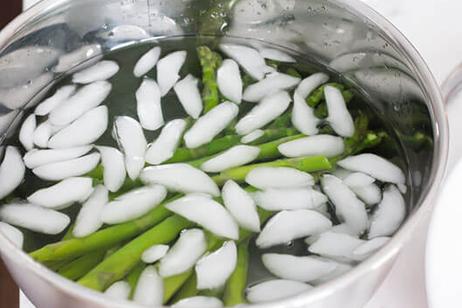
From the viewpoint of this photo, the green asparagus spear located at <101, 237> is 0.402 meters away.
